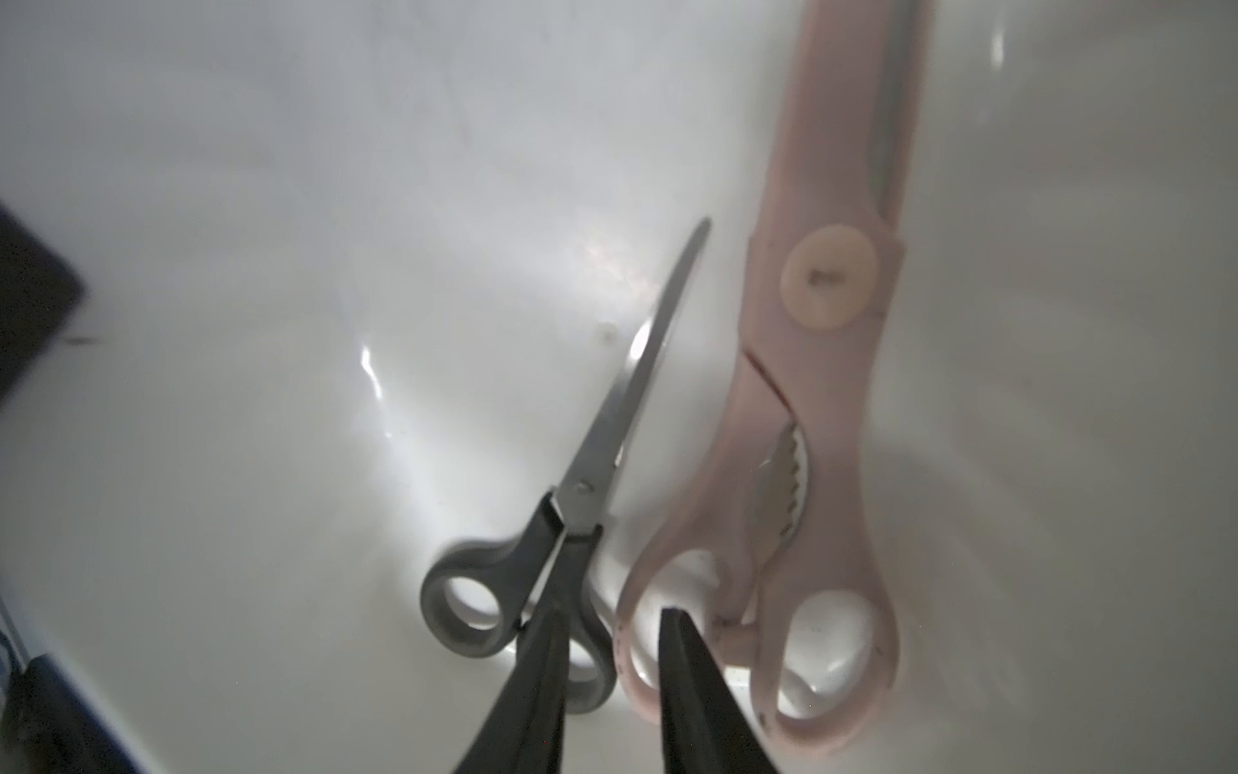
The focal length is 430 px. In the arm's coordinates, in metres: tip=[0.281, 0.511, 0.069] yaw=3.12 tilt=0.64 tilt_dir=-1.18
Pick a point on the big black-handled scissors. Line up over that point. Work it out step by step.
Big black-handled scissors: at (505, 565)
Spot straight below the gripper: (633, 608)
Offset right in the picture ≈ -0.037 m
Offset up in the picture ≈ 0.007 m
Picture right, in the arm's axes = (cos(yaw), sin(yaw)) = (cos(3.12), sin(3.12)) = (-1.000, 0.022)
Picture up, in the arm's axes = (-sin(yaw), cos(yaw)) = (-0.022, -1.000)
Move = offset right * picture right + offset up * picture up = -0.037 * (-1.000, 0.022) + 0.007 * (-0.022, -1.000) = (0.037, -0.008) m
Goal = tip + move = (0.281, 0.511) + (0.037, -0.008) = (0.318, 0.503) m
Length of the move = sqrt(0.037^2 + (-0.008)^2) = 0.038 m
Lined up before moving (within 0.02 m)? 0.038 >= 0.02, so no
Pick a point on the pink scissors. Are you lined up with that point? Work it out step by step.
Pink scissors: at (823, 246)
Spot straight below the gripper: (633, 608)
Offset right in the picture ≈ 0.042 m
Offset up in the picture ≈ 0.071 m
Picture right, in the arm's axes = (cos(yaw), sin(yaw)) = (cos(3.12), sin(3.12)) = (-1.000, 0.022)
Picture up, in the arm's axes = (-sin(yaw), cos(yaw)) = (-0.022, -1.000)
Move = offset right * picture right + offset up * picture up = 0.042 * (-1.000, 0.022) + 0.071 * (-0.022, -1.000) = (-0.044, -0.070) m
Goal = tip + move = (0.281, 0.511) + (-0.044, -0.070) = (0.237, 0.441) m
Length of the move = sqrt((-0.044)^2 + (-0.070)^2) = 0.083 m
Lined up (within 0.02 m)? 0.083 >= 0.02, so no
